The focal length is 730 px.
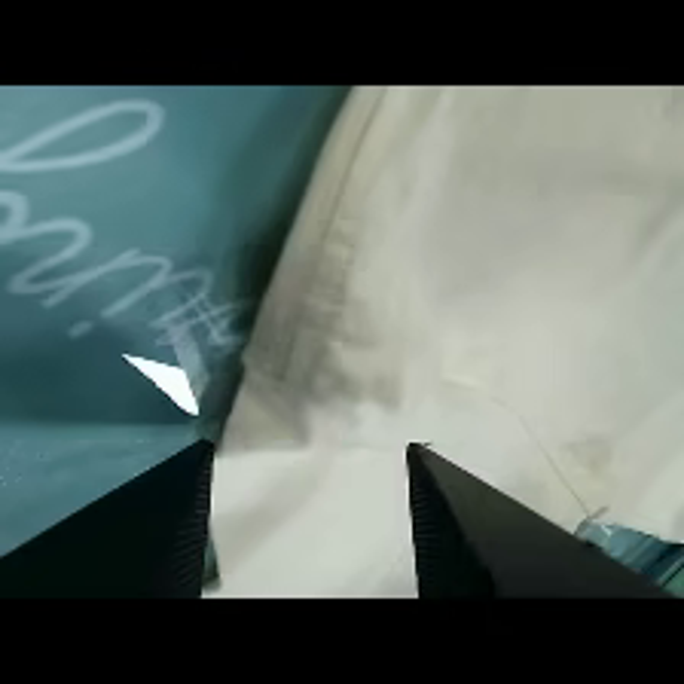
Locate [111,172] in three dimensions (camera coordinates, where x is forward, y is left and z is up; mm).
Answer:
(117, 33, 29)

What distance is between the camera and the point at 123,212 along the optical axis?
0.400ft

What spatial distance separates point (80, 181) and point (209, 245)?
28 mm

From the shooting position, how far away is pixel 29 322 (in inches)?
4.93

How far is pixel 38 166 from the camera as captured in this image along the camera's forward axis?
0.360 feet

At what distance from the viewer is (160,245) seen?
0.13 metres

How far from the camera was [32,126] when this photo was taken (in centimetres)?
10.6

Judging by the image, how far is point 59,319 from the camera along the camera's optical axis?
0.421 ft

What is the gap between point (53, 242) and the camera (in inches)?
4.67

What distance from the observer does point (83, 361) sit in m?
0.14

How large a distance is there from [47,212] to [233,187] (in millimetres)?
32

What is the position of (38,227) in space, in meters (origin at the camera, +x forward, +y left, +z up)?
(0.116, 0.044, 0.020)

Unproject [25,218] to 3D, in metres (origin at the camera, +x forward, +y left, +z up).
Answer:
(0.114, 0.045, 0.021)

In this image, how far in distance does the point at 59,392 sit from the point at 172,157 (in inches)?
1.96

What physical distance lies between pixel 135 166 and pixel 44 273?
2.3 cm

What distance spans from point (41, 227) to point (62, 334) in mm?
22

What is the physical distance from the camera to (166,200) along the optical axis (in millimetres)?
125

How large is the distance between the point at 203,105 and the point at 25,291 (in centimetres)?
4.2
